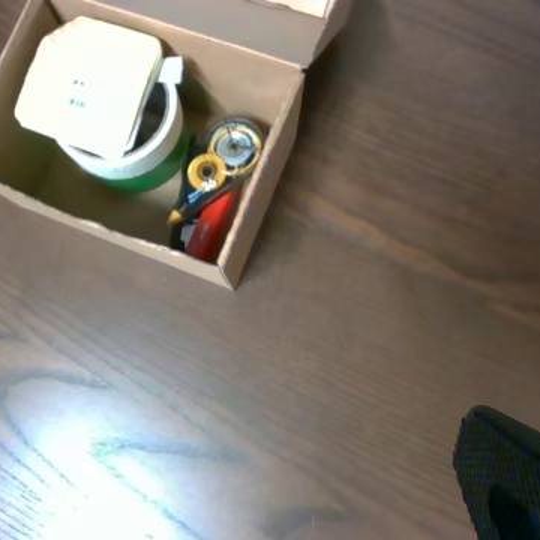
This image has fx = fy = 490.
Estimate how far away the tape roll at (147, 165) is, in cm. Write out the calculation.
True size ≈ 7.1 cm
Edge pixels: (96, 175), (182, 120)
Apparent size = sqrt((182 - 96)^2 + (175 - 120)^2) = 102 px
Depth = focal length * true size / apparent size = 490 * 7.1 / 102 = 34.1 cm
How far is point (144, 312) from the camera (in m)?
0.381
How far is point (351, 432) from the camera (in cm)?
35.1
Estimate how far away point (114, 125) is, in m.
0.307
